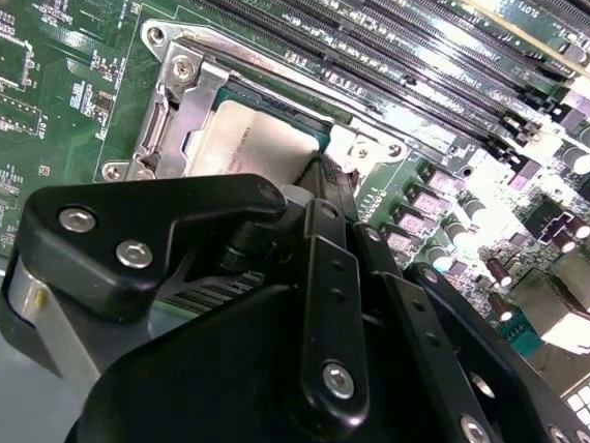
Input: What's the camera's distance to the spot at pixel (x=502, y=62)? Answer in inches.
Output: approximately 5.5 in
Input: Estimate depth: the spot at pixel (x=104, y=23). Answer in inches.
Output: approximately 5.2 in
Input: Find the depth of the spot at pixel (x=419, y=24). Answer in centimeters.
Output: approximately 13.3 cm
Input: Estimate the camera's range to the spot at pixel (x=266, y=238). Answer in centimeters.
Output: approximately 11.3 cm
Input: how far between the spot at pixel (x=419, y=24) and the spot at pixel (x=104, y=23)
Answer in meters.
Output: approximately 0.104 m
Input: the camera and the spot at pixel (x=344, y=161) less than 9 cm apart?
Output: no
